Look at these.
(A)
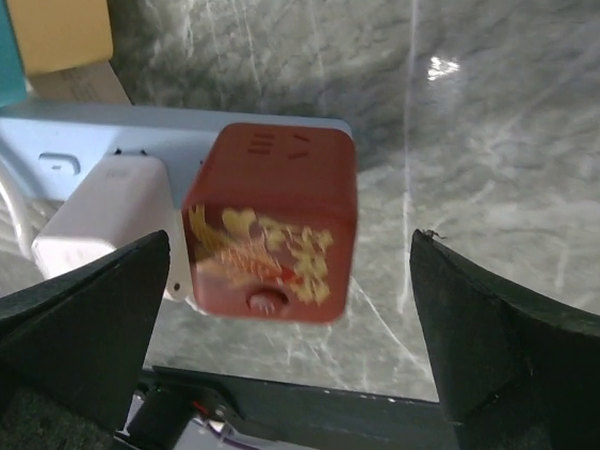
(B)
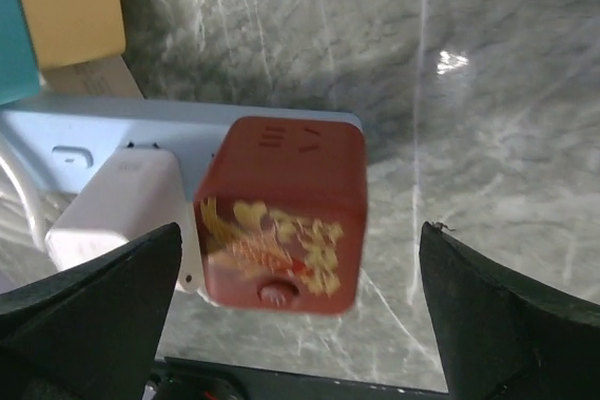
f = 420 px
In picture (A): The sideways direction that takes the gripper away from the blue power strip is right.
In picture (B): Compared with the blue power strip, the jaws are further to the right in the image.
